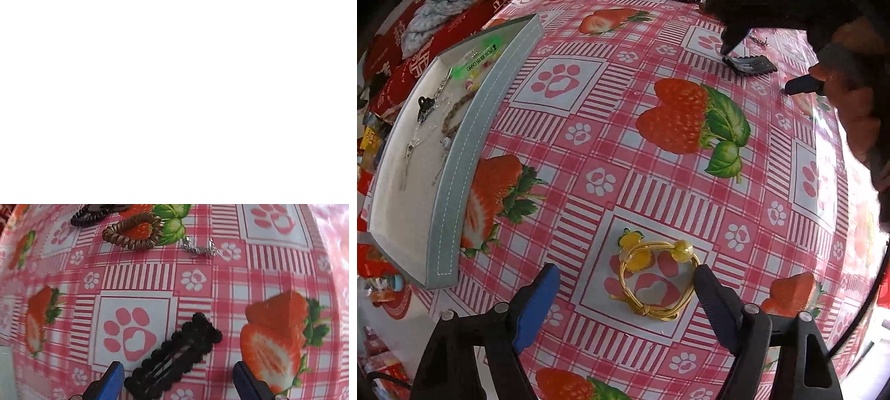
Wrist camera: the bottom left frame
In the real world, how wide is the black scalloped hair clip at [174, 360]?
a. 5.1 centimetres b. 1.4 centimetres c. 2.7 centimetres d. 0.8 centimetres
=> c
